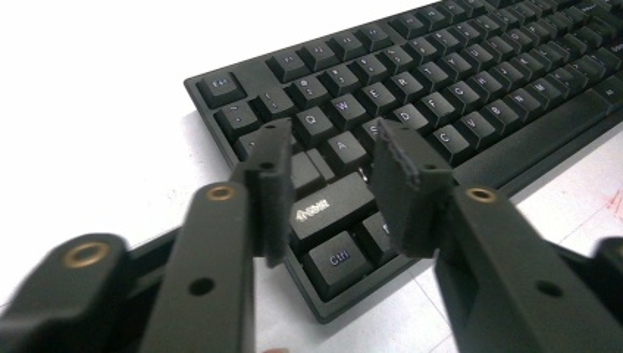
Input: If I'm looking through this camera, how far away is the surface at column 397, row 280?
Output: ~129 millimeters
Input: Could you check which is nearer to the camera, the surface at column 303, row 68 or the surface at column 103, row 34?
Output: the surface at column 303, row 68
Input: From this vantage point, how far off is the surface at column 128, row 202?
Output: ~136 millimeters
Input: Tell me the distance from the camera to the surface at column 237, row 97.
Output: ~152 millimeters
Input: Range to the surface at column 309, row 136?
Output: ~140 millimeters
Input: Estimate the distance from the camera to the surface at column 215, row 99.
Output: ~146 millimeters
